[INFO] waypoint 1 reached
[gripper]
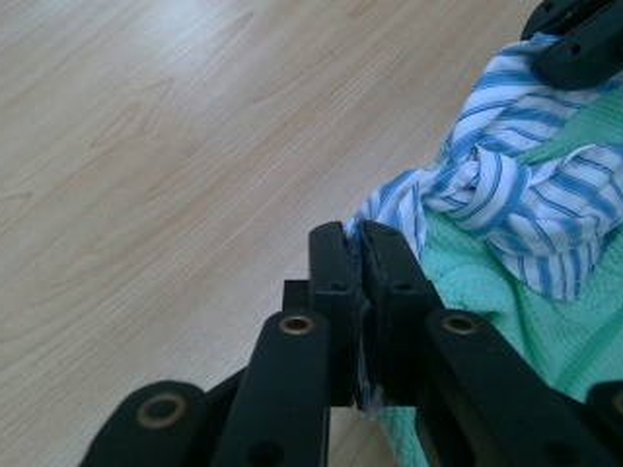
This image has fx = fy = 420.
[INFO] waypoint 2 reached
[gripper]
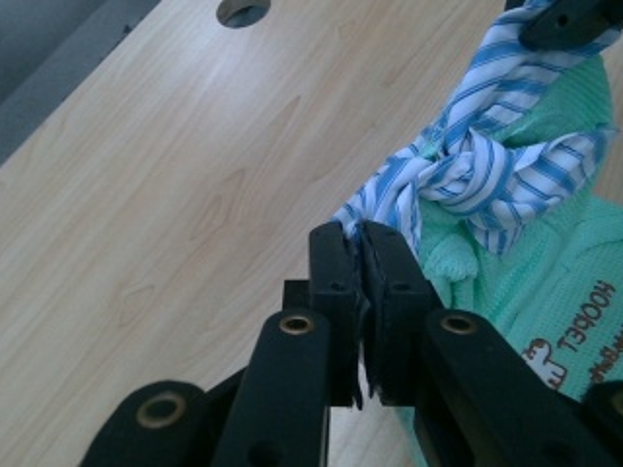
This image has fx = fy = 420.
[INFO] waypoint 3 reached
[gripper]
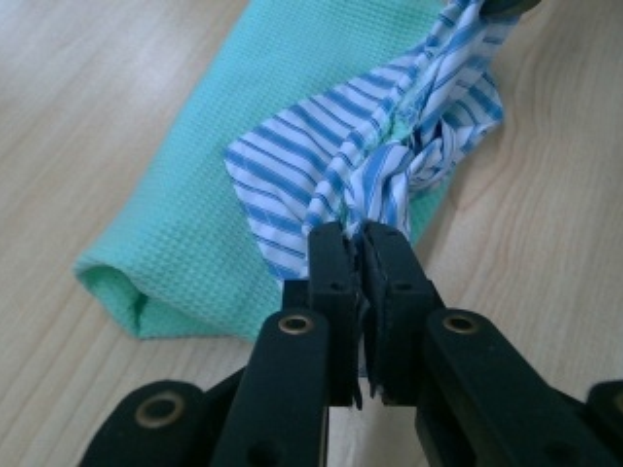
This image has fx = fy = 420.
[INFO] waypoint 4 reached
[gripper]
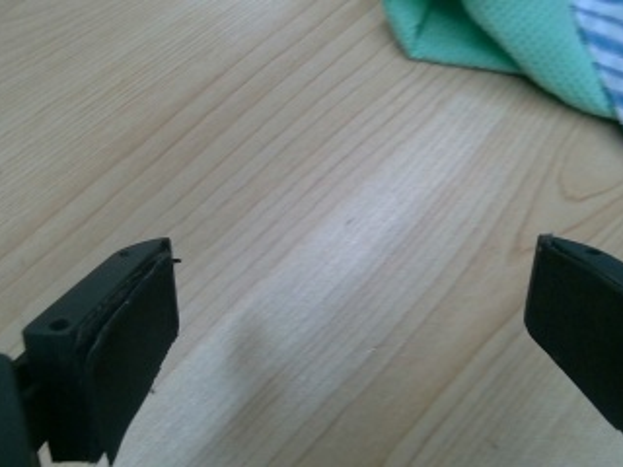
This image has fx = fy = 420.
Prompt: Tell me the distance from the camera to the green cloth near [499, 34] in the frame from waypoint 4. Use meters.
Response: 0.155 meters

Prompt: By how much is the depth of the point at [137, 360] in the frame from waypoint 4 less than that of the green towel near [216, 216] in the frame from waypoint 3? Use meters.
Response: 0.073 meters

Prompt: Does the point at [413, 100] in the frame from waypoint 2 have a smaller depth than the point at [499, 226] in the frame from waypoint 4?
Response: no

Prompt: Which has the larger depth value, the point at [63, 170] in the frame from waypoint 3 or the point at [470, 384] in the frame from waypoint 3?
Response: the point at [63, 170] in the frame from waypoint 3

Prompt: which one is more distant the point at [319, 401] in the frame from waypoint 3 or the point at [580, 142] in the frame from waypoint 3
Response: the point at [580, 142] in the frame from waypoint 3

